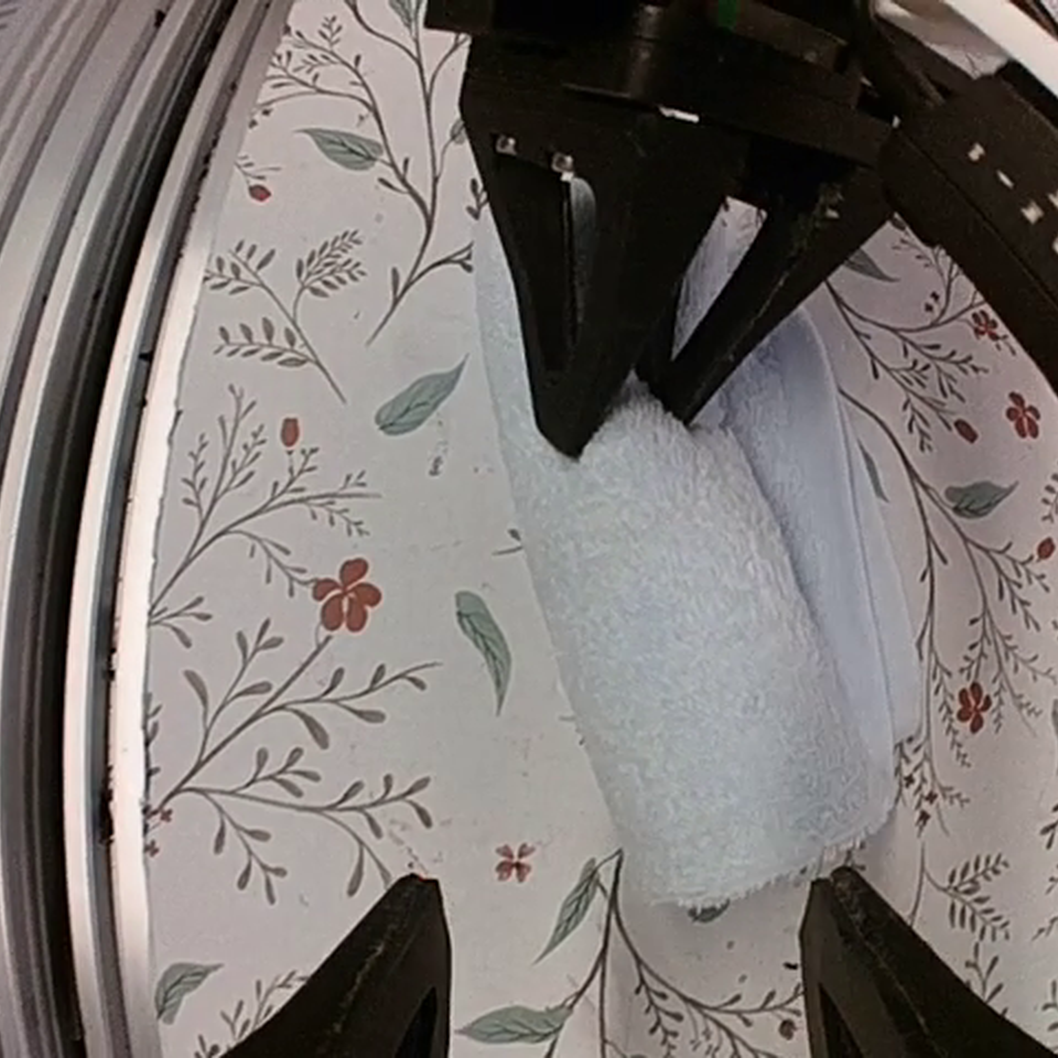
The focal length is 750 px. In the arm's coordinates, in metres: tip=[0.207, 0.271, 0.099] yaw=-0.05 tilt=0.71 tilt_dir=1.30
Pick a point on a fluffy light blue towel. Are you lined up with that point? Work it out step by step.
Fluffy light blue towel: pixel (737, 666)
Spot straight below the gripper: (556, 819)
Error right in the image ≈ 0.029 m
Error up in the image ≈ 0.036 m
Image right, in the arm's axes = (cos(yaw), sin(yaw)) = (cos(-0.05), sin(-0.05)) = (0.999, -0.050)
Image up, in the arm's axes = (-sin(yaw), cos(yaw)) = (0.050, 0.999)
Move = error right × image right + error up × image up = 0.029 × (0.999, -0.050) + 0.036 × (0.050, 0.999) = (0.031, 0.035) m
Goal = tip + move = (0.207, 0.271) + (0.031, 0.035) = (0.238, 0.306) m
Distance to move = √(0.031² + 0.035²) = 0.047 m
Lined up (within 0.02 m)? 0.047 ≥ 0.02, so no
